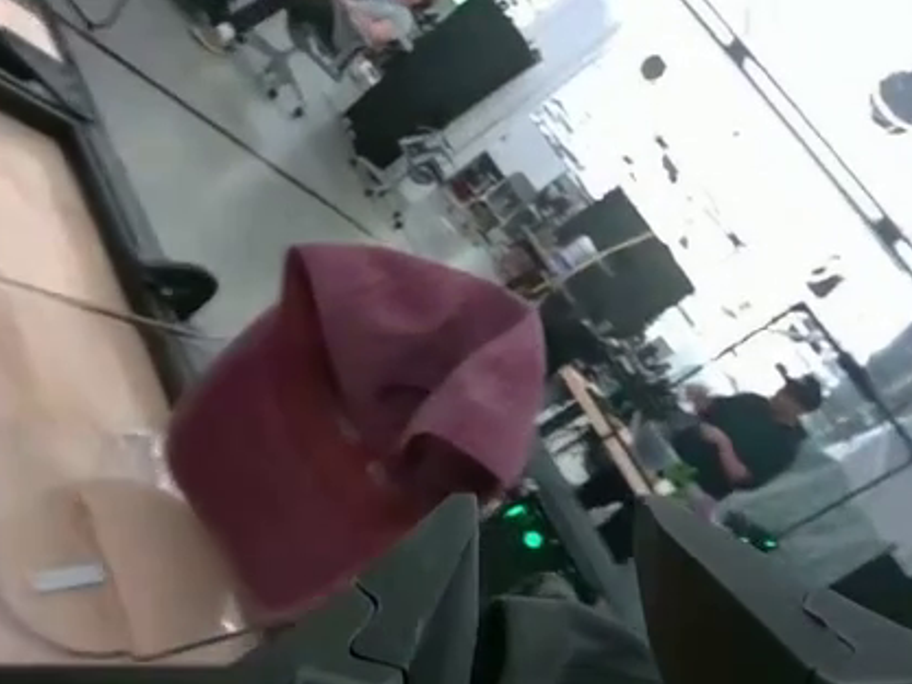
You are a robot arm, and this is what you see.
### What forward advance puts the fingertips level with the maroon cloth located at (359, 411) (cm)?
29.9 centimeters.

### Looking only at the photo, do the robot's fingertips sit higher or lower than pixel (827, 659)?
Higher.

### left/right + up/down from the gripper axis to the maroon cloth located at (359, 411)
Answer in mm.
Left: 90 millimeters, then down: 103 millimeters.

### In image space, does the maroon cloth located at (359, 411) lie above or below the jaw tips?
Above.

